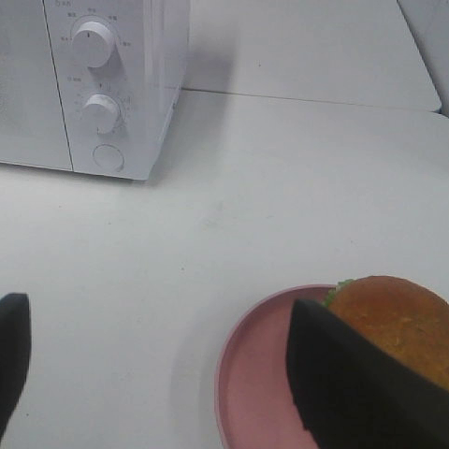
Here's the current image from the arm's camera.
Does the burger lie left or right of the jaws?
[A] left [B] right
Answer:
[B] right
Find the gripper displacement, left-right and up-down in the camera view, that aligns it with the pink plate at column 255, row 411.
[A] right: 0.074 meters, down: 0.202 meters [B] left: 0.074 meters, up: 0.202 meters [C] right: 0.074 meters, up: 0.202 meters [D] left: 0.074 meters, down: 0.202 meters
Answer:
[A] right: 0.074 meters, down: 0.202 meters
how much further does the gripper need to advance to be level with the pink plate
[A] 0.104 meters [B] 0.179 meters
Answer:
[B] 0.179 meters
Current distance from fingertips to the microwave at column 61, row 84?
[A] 0.191 meters [B] 0.406 meters
Answer:
[B] 0.406 meters
Estimate depth: the burger.
[A] 0.093 meters [B] 0.046 meters [C] 0.189 meters
Answer:
[A] 0.093 meters
